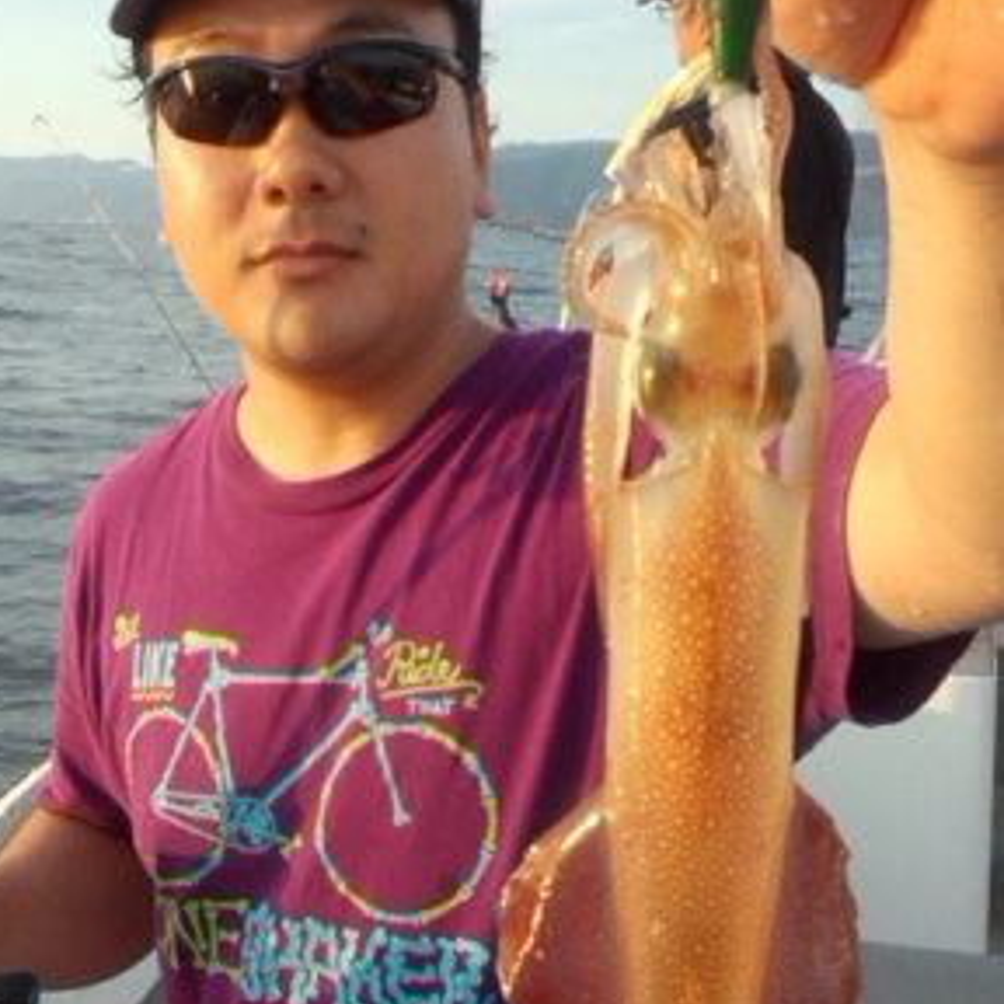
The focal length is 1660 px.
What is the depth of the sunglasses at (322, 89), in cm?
77.5
